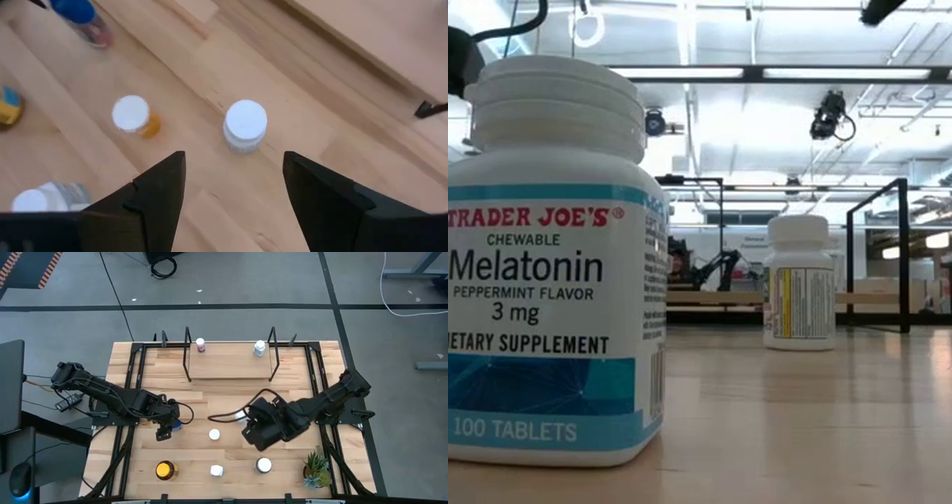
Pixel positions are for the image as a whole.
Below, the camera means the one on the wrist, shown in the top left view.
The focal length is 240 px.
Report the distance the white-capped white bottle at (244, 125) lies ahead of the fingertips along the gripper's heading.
5.5 inches.
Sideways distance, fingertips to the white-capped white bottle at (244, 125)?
0.8 inches right.
